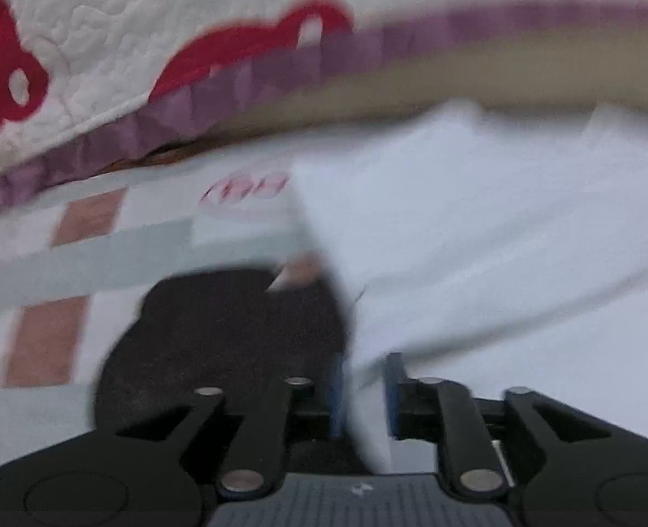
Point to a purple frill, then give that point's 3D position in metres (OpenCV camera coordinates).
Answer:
(246, 72), at (-0.071, -0.169, 0.333)

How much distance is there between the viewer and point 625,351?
18.4 centimetres

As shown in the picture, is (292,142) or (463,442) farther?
(292,142)

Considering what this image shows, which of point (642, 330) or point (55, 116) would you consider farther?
point (55, 116)

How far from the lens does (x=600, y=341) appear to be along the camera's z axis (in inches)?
7.48

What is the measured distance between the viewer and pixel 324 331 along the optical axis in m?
0.221

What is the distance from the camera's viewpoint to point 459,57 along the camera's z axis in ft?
1.134

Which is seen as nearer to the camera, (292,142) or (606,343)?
(606,343)

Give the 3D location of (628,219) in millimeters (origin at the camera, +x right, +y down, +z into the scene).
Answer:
(240, -36, 258)

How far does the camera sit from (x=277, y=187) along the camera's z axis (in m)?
0.322

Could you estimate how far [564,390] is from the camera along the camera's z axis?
17.5cm

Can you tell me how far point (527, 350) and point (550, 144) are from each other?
26.1cm

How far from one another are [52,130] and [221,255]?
0.251m

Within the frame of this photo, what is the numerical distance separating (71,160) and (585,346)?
461mm

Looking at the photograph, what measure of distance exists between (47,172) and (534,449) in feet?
1.513

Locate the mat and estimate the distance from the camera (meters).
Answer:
(55,324), 0.234 meters

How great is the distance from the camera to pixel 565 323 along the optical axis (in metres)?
0.199

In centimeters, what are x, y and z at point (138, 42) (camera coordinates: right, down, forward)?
(-17.1, -19.7, 30.2)

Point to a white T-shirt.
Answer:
(492, 236)

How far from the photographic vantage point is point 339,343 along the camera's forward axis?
214 mm
